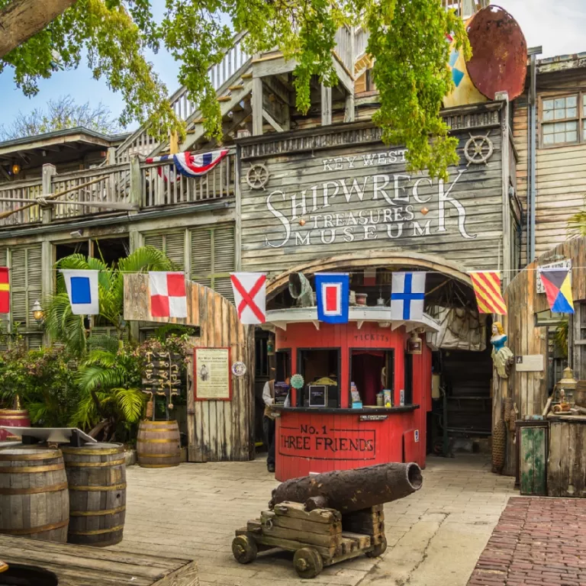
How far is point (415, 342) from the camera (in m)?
12.469
